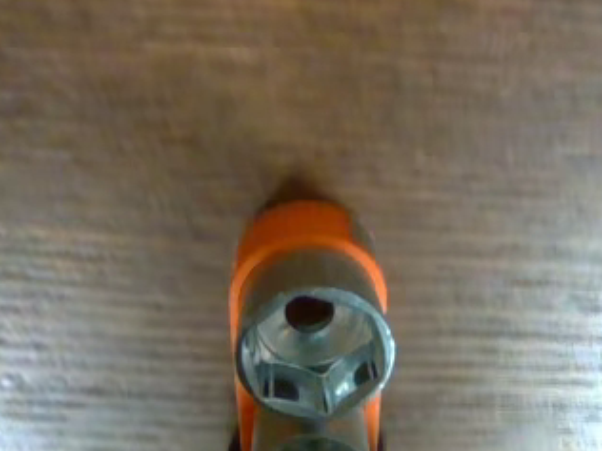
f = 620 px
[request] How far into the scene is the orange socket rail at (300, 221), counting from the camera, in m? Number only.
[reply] 0.07
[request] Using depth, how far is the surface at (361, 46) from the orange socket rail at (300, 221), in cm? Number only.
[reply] 2
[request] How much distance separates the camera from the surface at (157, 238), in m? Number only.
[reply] 0.08
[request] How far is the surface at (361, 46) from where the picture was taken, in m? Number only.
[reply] 0.07
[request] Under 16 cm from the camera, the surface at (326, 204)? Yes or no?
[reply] yes
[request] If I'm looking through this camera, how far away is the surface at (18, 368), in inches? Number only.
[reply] 3
